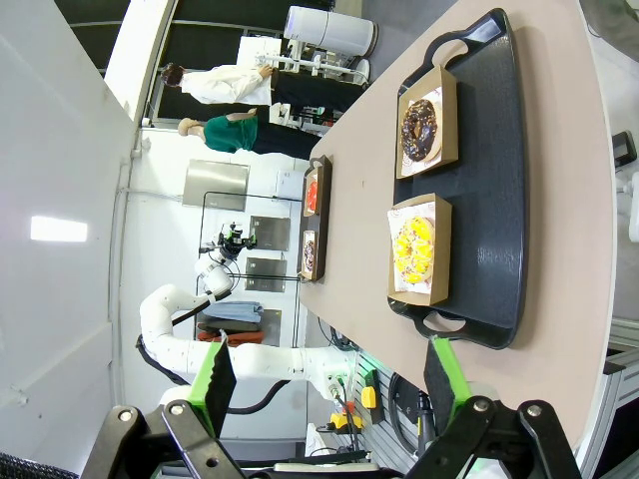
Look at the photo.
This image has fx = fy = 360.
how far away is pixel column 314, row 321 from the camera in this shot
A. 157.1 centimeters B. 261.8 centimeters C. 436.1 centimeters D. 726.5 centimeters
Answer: C. 436.1 centimeters
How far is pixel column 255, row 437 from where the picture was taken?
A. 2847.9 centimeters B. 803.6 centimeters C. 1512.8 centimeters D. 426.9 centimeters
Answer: D. 426.9 centimeters
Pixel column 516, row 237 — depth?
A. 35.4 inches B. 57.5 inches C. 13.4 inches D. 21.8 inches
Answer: C. 13.4 inches
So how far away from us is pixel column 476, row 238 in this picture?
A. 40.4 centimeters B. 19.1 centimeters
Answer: A. 40.4 centimeters
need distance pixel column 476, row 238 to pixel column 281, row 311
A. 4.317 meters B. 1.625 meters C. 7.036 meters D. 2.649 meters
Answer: A. 4.317 meters
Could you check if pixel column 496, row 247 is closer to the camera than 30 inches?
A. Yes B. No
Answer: A. Yes
